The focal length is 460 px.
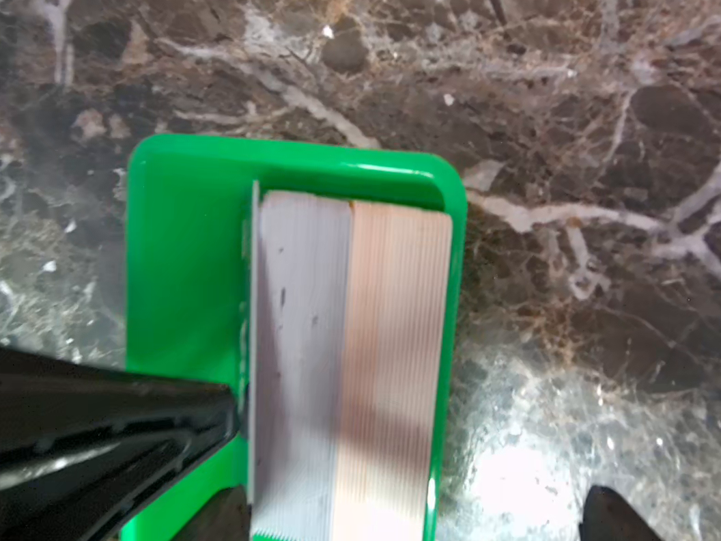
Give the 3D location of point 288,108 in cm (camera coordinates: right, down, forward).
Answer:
(-2.4, -5.2, 15.9)

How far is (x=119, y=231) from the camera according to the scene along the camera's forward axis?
19.3 centimetres

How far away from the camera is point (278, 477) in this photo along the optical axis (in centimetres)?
12.3

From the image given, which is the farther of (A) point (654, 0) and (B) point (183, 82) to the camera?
(B) point (183, 82)

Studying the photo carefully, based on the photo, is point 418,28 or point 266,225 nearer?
point 266,225

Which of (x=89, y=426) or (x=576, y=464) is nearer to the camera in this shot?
(x=89, y=426)

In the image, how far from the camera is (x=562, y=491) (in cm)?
13.9

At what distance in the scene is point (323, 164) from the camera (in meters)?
0.11

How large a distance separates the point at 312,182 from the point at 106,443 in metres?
0.07

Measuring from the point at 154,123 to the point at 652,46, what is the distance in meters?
0.17

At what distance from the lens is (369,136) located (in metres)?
0.15

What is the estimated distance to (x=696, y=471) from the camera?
12.4 cm

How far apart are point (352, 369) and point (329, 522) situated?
3.8 centimetres

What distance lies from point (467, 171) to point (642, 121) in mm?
50

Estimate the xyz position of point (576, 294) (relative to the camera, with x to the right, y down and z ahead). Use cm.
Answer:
(6.5, 0.7, 13.1)

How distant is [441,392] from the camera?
0.344 feet

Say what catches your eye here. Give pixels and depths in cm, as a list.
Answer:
- green tray [179, 281]: 14.8 cm

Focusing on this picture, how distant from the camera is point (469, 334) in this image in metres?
0.14
